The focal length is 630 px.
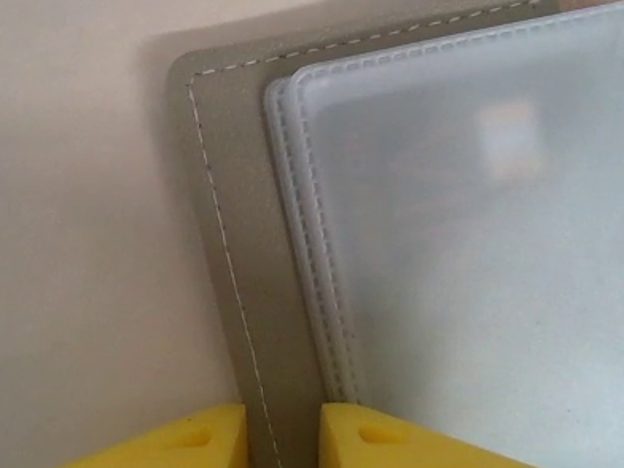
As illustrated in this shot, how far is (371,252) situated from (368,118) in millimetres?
20

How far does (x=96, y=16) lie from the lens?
0.086 meters

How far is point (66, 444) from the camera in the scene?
0.089 m

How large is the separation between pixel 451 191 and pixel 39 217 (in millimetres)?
60

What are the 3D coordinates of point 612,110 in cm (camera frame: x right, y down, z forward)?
(4.7, -2.0, 10.1)

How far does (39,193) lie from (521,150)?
0.072 m

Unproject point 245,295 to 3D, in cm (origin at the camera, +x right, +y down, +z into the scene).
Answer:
(-1.0, 0.9, 9.1)

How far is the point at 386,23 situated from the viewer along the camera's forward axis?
94mm

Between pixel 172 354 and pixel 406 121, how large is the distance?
4.8 centimetres

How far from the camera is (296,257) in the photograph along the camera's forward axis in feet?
0.300

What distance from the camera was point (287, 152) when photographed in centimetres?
8.9

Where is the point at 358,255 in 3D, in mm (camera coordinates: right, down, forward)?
(7, 3, 93)

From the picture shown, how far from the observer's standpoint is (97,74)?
0.283 ft

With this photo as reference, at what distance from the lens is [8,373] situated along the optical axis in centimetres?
8.6

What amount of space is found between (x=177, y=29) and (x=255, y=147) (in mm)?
21

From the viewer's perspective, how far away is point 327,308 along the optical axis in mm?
93

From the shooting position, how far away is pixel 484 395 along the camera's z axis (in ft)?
0.332

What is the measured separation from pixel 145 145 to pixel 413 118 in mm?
39
